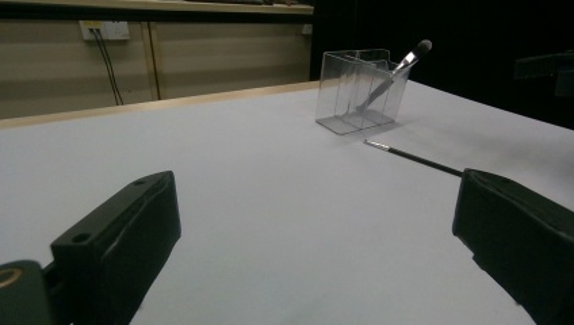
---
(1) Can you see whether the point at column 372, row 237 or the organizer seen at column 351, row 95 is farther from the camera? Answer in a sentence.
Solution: The organizer seen at column 351, row 95 is more distant.
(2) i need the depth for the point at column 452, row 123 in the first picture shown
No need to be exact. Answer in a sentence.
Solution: It's roughly 48 centimetres from the lens.
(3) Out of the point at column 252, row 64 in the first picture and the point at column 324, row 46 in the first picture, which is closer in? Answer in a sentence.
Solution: The point at column 324, row 46 in the first picture is in front.
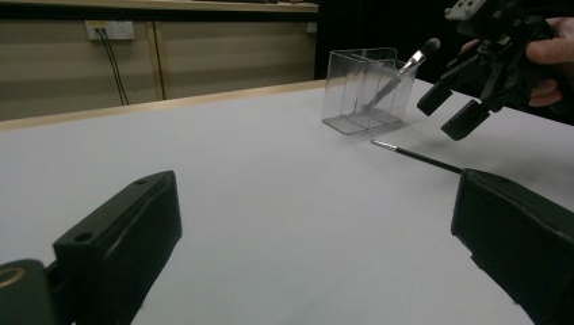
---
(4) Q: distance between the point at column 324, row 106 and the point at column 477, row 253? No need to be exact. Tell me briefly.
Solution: Around 35 centimetres.
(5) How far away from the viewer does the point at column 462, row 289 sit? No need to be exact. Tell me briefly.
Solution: Around 20 centimetres.
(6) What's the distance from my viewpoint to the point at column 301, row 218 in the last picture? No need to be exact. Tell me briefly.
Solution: 25 centimetres.
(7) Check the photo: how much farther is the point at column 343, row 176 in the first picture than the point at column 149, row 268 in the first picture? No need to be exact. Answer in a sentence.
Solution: I'd say 24 centimetres.
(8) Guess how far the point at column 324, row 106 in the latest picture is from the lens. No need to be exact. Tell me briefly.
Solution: About 42 centimetres.
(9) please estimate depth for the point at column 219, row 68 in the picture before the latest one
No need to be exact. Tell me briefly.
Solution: Roughly 162 centimetres.
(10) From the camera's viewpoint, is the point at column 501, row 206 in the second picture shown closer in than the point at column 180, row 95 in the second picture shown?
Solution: Yes
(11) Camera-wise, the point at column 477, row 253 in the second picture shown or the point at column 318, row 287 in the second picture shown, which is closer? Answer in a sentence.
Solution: The closer one is the point at column 477, row 253 in the second picture shown.
